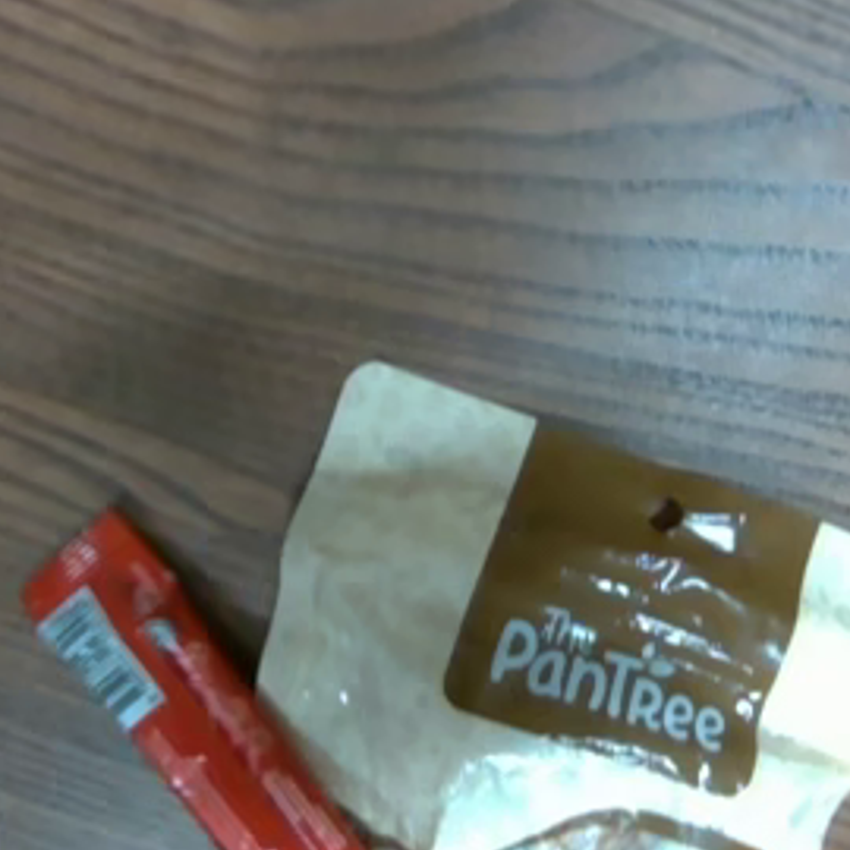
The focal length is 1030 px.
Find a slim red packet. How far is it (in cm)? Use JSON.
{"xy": [114, 615], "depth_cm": 23.1}
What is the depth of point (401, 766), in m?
0.23
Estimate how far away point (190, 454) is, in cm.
23.5
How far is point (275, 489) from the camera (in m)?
0.24
